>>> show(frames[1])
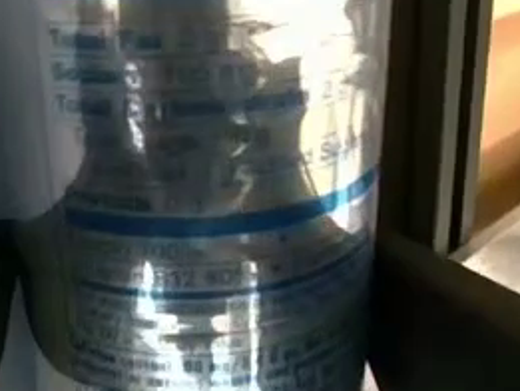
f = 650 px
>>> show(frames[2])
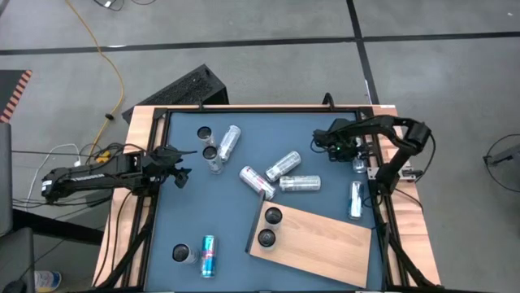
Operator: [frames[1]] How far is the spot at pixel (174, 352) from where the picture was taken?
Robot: roughly 0.080 m
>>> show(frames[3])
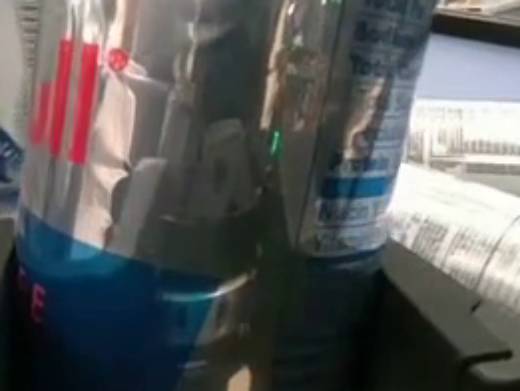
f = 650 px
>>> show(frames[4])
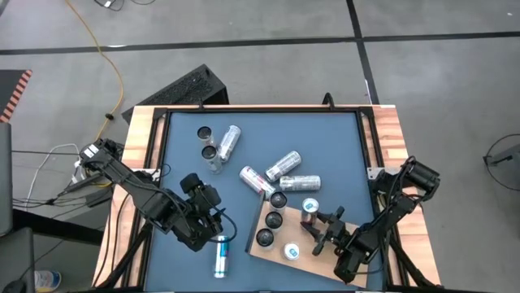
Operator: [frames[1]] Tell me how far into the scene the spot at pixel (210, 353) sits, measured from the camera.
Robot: roughly 0.081 m
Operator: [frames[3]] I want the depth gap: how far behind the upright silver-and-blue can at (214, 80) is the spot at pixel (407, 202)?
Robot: roughly 0.180 m
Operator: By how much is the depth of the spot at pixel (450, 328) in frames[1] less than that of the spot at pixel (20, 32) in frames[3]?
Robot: 0.076 m
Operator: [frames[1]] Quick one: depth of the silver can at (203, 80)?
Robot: roughly 0.069 m
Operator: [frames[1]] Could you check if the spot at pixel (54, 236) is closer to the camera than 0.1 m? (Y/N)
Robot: Y
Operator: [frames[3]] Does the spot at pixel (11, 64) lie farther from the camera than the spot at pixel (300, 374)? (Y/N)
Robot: Y
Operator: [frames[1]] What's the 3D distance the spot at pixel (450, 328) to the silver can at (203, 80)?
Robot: roughly 0.041 m
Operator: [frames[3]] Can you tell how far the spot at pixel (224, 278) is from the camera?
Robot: roughly 0.074 m
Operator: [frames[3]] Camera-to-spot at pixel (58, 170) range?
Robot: roughly 0.073 m
